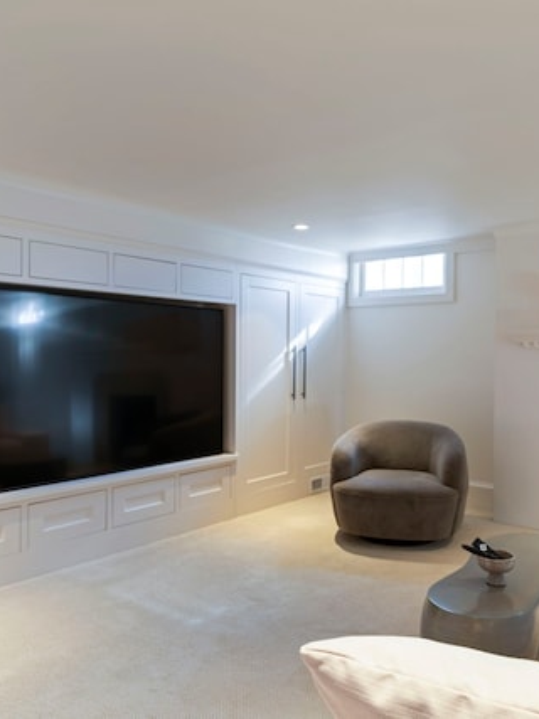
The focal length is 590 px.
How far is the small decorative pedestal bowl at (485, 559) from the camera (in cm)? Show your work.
Edge pixels: (473, 538), (505, 585)
Real size ~ 24.4 cm
Apparent size = sqrt((505 - 473)**2 + (585 - 538)**2) = 57 px
Distance = focal length * real size / apparent size = 590 * 24.4 / 57 = 252.6 cm
